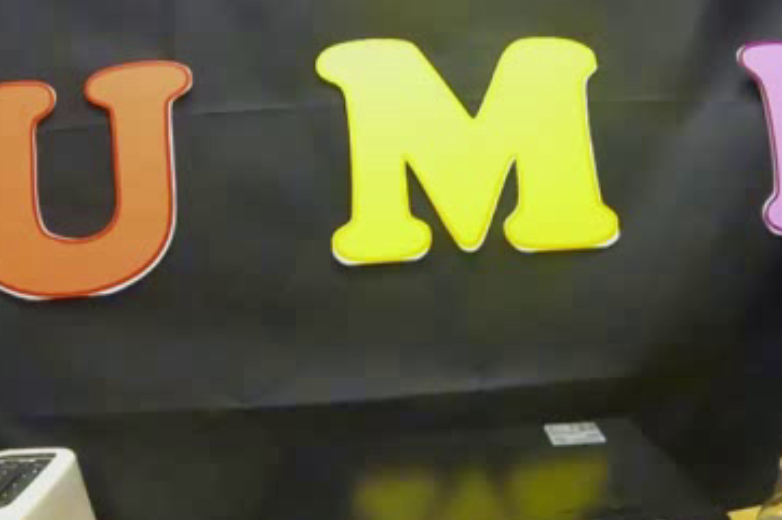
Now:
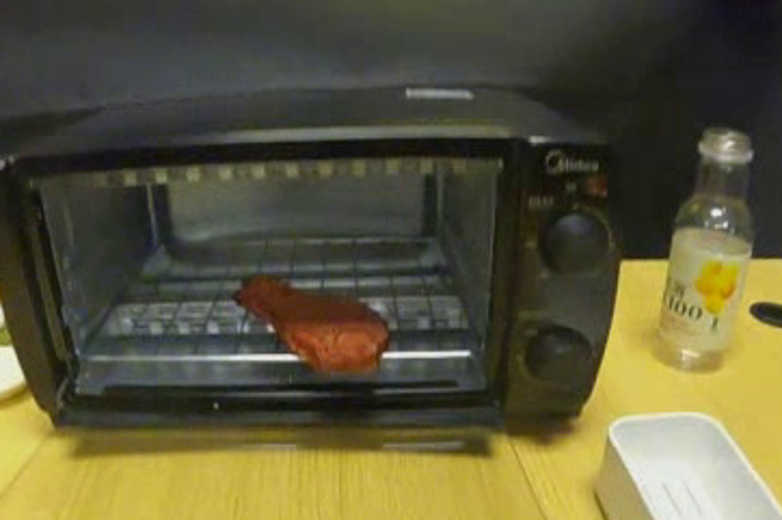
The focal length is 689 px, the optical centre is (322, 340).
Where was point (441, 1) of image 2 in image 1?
[550, 295]
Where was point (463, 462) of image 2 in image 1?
out of view
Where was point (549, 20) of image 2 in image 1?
[643, 306]
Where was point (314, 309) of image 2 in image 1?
out of view
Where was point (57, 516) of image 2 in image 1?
out of view
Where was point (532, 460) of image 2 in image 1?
out of view
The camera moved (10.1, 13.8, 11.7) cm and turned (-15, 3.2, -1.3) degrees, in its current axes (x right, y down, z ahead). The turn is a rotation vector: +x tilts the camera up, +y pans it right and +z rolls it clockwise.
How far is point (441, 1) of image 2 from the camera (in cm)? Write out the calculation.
Same point in image 1: (550, 295)
Lens distortion: too large to triangulate
Depth by eye ≈ 60.1 cm
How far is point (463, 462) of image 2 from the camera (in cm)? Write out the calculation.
Same point in image 1: out of view, so can't triangulate
Depth by eye ≈ 36.8 cm
